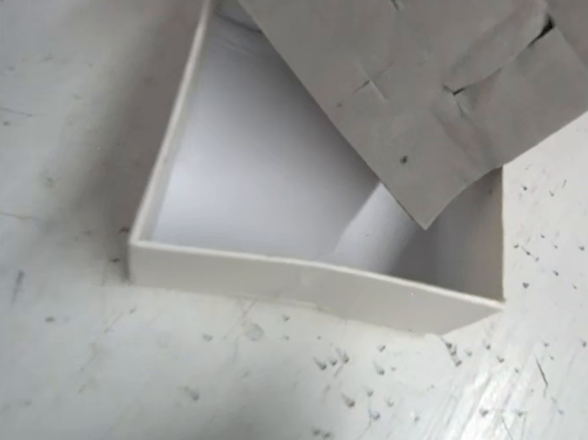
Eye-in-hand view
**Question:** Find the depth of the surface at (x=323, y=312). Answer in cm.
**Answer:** 14.1

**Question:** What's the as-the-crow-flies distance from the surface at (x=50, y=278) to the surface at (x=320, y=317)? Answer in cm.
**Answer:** 5.5

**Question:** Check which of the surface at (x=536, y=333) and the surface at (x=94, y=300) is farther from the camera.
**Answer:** surface at (x=536, y=333)

